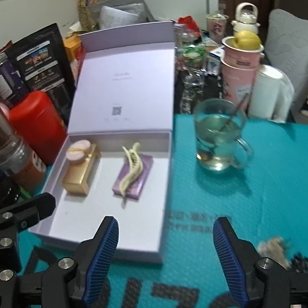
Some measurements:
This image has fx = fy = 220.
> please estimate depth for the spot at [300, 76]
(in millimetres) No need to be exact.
Depth: 470 mm.
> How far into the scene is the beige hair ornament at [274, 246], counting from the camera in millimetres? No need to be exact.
225 mm or so.
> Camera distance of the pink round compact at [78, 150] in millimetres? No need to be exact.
397 mm or so.
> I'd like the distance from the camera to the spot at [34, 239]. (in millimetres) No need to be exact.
The depth is 342 mm.
